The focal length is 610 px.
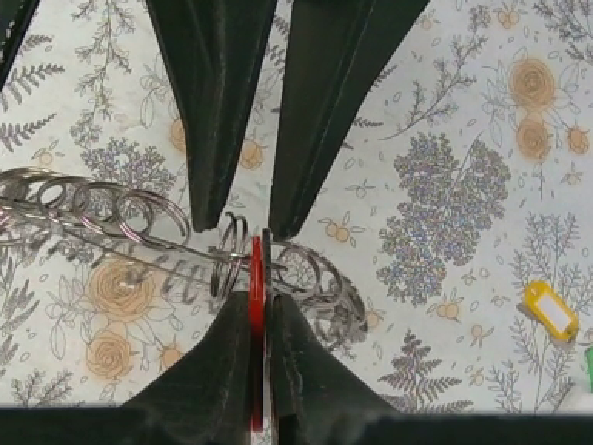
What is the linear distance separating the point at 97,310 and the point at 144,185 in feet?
0.266

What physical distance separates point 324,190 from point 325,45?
0.256m

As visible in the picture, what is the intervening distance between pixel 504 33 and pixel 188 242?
0.277 m

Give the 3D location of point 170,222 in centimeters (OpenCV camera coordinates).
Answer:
(-7.9, 0.0, 37.3)

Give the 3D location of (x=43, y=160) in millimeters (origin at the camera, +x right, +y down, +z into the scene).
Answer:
(-152, -37, 356)

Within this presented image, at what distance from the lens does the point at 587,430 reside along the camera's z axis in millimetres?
34

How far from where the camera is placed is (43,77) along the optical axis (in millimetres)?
359

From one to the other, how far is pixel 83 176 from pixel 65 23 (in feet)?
0.312

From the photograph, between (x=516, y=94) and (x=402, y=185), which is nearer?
(x=402, y=185)

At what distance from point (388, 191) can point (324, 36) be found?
0.273 metres

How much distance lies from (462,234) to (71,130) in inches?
10.63

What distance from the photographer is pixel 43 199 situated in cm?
35.2

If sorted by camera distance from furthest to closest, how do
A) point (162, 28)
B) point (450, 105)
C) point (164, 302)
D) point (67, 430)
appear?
point (450, 105) → point (164, 302) → point (162, 28) → point (67, 430)

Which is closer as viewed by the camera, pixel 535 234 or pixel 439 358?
pixel 439 358

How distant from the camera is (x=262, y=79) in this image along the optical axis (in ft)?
1.304

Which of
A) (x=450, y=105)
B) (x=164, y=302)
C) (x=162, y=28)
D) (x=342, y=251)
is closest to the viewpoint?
(x=162, y=28)

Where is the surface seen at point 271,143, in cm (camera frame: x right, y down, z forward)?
(-1.7, -5.1, 39.6)

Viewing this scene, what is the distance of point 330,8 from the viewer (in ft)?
0.487

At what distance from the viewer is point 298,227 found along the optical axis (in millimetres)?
158

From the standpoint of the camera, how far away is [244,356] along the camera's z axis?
0.337 ft

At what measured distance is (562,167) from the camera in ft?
1.497

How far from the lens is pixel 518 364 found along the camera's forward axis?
0.434 m

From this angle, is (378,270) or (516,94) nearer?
(378,270)
